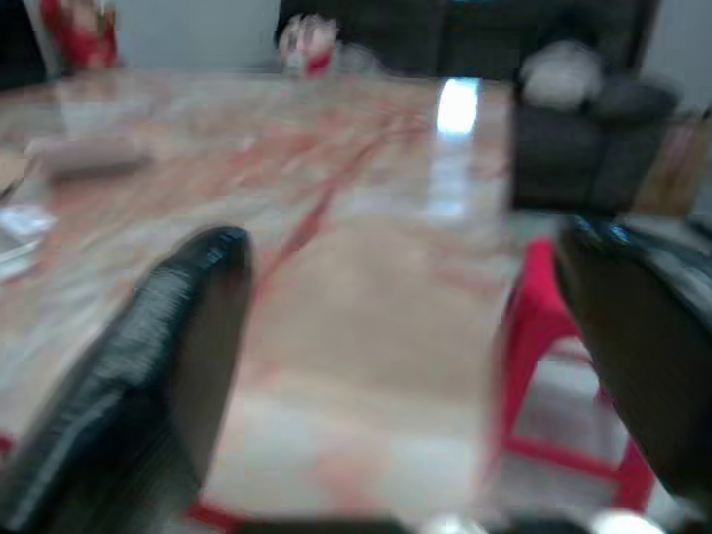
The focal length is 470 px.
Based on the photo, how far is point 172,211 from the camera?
38.4 centimetres

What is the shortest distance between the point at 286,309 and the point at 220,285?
194mm

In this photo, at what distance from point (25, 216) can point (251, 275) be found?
362 millimetres

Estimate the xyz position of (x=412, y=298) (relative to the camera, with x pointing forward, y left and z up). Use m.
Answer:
(0.282, -0.034, -0.019)

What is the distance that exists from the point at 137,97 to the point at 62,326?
2.254 ft

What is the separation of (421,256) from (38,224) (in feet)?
0.97

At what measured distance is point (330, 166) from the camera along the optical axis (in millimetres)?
481

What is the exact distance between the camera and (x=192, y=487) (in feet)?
0.23

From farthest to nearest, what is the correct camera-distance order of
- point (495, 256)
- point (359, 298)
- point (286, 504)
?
1. point (495, 256)
2. point (359, 298)
3. point (286, 504)

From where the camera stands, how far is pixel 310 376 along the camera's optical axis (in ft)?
0.74

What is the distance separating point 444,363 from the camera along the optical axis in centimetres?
23.5

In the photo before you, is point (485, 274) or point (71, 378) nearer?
point (71, 378)

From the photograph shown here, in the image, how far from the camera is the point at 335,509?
0.562 ft

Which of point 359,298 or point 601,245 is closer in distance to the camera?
point 601,245

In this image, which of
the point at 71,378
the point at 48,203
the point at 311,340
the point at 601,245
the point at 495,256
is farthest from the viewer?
the point at 48,203

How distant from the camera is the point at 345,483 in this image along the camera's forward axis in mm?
179

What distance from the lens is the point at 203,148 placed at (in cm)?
53.4

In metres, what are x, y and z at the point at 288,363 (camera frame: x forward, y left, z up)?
(0.233, 0.034, -0.049)

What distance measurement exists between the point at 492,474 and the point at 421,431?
33mm

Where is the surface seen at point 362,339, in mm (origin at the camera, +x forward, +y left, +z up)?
(249, -3, -39)

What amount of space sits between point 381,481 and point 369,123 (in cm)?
53.6

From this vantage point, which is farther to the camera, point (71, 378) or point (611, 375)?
point (611, 375)

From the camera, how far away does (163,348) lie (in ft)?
0.20
